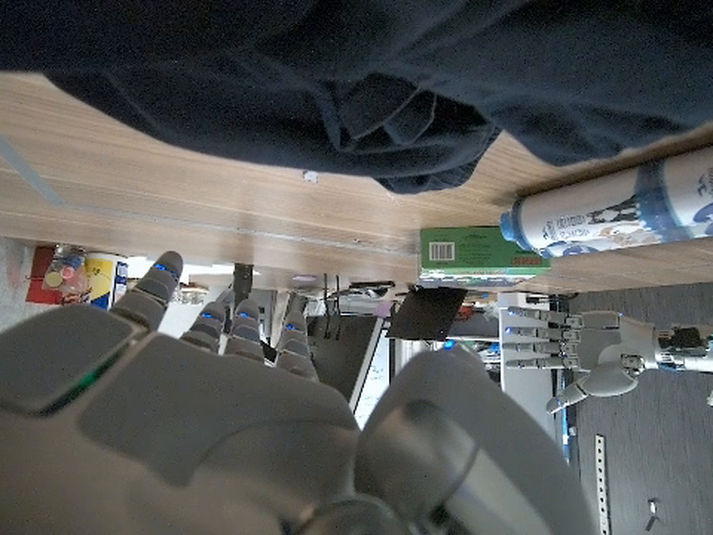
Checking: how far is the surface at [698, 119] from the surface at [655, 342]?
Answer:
47.2 cm
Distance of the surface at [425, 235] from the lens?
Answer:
48.2 cm
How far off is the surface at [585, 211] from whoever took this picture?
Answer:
31.9 cm
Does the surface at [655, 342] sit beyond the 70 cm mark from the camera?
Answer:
nope
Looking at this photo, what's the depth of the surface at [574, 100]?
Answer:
8.7 cm
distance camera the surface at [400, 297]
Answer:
156.7 cm
